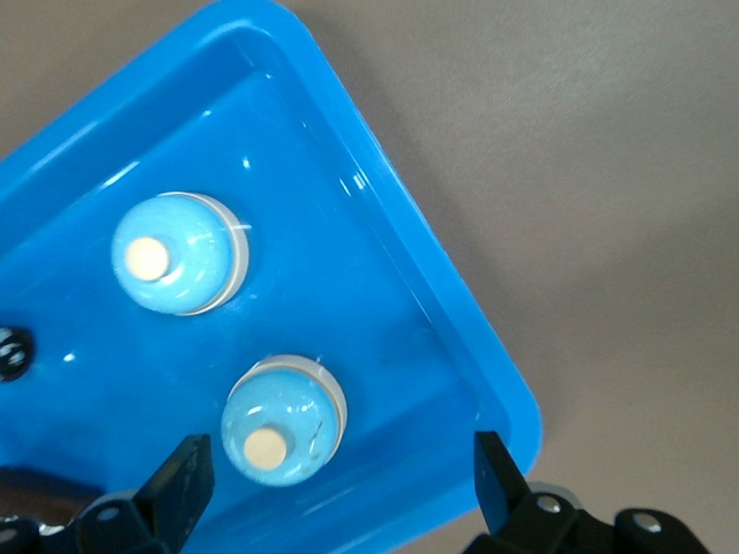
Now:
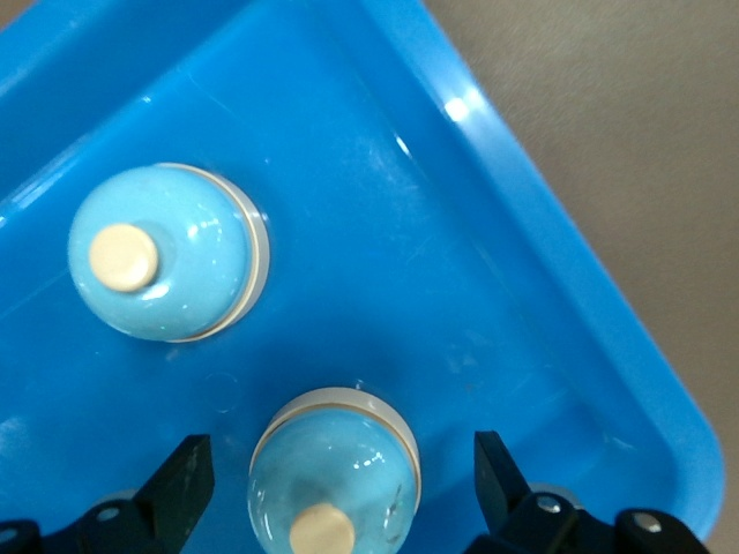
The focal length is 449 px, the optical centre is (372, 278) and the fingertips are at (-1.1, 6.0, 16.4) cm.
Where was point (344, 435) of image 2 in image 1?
[289, 387]
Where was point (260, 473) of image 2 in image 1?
[231, 407]
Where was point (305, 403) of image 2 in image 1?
[268, 363]
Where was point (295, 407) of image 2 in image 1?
[260, 366]
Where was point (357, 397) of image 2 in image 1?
[302, 362]
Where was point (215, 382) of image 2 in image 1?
[208, 344]
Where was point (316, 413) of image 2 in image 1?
[273, 371]
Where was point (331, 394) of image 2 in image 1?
[285, 359]
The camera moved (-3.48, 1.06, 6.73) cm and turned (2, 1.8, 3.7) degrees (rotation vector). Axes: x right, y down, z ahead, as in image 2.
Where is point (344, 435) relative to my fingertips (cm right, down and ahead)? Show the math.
In image 1: (289, 387)
Lens distortion: small
Without the rotation = (289, 387) rotated by (-2, -1.8, -3.7) degrees = (281, 410)
Shift in x = 281 - 344 = -63 px
Pixels from centre = 281 - 372 = -91 px
Depth = (focal length × move right - pixels from centre × move ahead) / shift = (449 × (-3.48) - (-91) × 6.73) / (-63) = (-1562.52 - (-612.43)) / (-63) = -950.09 / (-63) = 15.1 cm
Right of the camera = (x - centre x) × depth / focal length = (344 - 372) × 15.1 / 449 = -0.9 cm
Down from the camera = (y - centre y) × depth / focal length = (435 - 278) × 15.1 / 449 = 5.3 cm
From the fingertips = (right, down, depth) - fingertips = (-0.9, 5.3, 15.1) - (-1.1, 6.0, 16.4) = (0.2, -0.7, -1.3) cm
Between the fingers? yes
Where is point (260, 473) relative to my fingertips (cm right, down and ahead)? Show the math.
In image 1: (231, 407)
Lens distortion: small
Without the rotation = (231, 407) rotated by (-2, -1.8, -3.7) degrees = (223, 435)
Shift in y = 435 - 473 = -38 px
Pixels from centre = 435 - 278 = 157 px
Depth = (focal length × move down - pixels from centre × move ahead) / shift = (449 × 1.06 - 157 × 6.73) / (-38) = (475.94 - 1056.61) / (-38) = -580.67 / (-38) = 15.3 cm
Right of the camera = (x - centre x) × depth / focal length = (260 - 372) × 15.3 / 449 = -3.8 cm
Down from the camera = (y - centre y) × depth / focal length = (473 - 278) × 15.3 / 449 = 6.6 cm
From the fingertips = (right, down, depth) - fingertips = (-3.8, 6.6, 15.3) - (-1.1, 6.0, 16.4) = (-2.7, 0.6, -1.1) cm
Between the fingers? maybe
